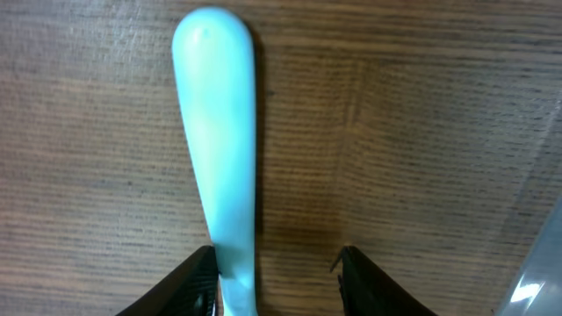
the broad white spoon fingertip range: 7.0 cm
